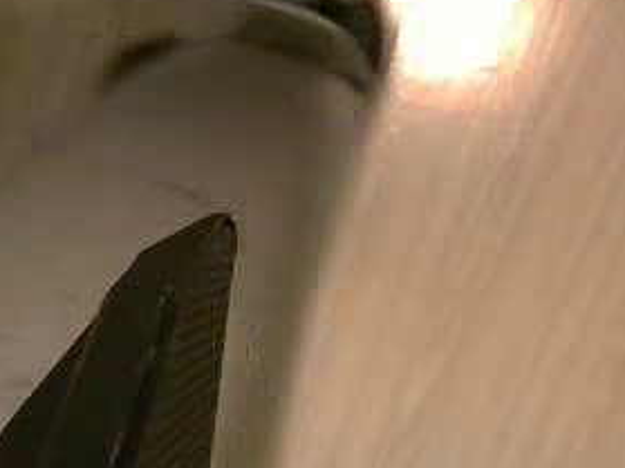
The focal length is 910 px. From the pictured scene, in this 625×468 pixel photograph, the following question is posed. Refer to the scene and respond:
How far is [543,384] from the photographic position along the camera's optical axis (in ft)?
2.087

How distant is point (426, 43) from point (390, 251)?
14.1cm

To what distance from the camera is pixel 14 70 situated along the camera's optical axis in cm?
57.7

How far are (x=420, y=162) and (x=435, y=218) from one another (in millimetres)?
40

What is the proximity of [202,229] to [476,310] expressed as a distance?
530mm

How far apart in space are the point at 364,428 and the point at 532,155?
23.0 cm

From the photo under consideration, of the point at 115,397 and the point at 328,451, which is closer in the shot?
the point at 115,397

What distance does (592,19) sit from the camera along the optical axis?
543 mm

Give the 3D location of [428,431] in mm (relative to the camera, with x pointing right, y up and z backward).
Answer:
(84, -139, -658)

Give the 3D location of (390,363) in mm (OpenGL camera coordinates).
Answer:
(55, -89, -640)

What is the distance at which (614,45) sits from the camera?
21.57 inches

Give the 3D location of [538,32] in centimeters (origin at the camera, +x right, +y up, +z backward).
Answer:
(14.1, 12.5, -54.8)

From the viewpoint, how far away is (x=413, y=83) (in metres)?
0.562

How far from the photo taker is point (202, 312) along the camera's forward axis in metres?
0.096

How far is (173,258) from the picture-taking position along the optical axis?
0.322ft

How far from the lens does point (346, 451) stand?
668 mm

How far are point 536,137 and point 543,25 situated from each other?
7.2 cm

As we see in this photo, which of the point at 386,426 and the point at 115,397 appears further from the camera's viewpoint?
the point at 386,426

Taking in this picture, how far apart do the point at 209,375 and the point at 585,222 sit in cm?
52.6

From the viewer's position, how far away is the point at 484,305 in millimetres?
617
